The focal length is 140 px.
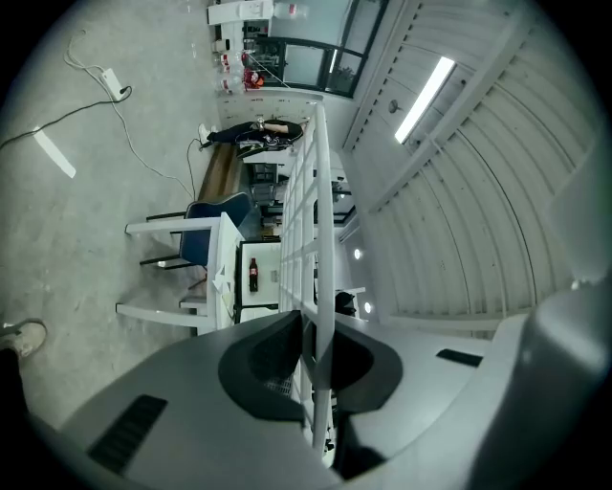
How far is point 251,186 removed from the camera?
3.67 metres

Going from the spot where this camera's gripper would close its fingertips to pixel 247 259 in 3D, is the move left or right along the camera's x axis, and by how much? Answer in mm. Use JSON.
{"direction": "left", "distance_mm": 400}

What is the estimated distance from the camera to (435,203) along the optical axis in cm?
137.7

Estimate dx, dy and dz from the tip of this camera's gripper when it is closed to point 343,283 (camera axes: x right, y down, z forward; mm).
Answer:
(1208, 1230, 4227)

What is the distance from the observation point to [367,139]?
8.242 feet

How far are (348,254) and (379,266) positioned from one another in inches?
96.14

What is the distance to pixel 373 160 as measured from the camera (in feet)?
8.04

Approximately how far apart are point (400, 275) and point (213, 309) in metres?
2.43

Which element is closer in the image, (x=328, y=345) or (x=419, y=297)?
(x=328, y=345)

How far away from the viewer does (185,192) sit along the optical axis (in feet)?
4.27

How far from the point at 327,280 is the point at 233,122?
10.423ft

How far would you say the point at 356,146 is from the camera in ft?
9.79

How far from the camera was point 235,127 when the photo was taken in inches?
58.82

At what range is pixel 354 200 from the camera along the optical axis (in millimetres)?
2874

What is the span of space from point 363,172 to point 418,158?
5.010 ft

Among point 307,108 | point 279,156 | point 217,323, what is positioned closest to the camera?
point 217,323

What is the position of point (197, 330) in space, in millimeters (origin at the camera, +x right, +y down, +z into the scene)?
(-1210, 993, 1258)

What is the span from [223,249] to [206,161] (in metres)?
1.91

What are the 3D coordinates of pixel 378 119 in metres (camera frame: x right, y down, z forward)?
(1.395, -2.356, 2.071)

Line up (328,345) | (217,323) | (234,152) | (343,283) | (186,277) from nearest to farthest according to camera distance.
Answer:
(328,345)
(217,323)
(186,277)
(234,152)
(343,283)

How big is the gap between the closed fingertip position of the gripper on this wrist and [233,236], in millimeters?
864

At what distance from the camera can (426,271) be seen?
1.56m

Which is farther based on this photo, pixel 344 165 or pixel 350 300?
pixel 344 165

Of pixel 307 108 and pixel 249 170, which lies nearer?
pixel 307 108

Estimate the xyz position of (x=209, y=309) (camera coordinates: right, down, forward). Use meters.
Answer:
(-0.431, 0.305, 0.554)

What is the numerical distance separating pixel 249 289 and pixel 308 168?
955mm

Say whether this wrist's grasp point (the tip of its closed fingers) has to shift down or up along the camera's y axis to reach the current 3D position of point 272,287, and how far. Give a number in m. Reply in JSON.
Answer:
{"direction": "down", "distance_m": 0.268}
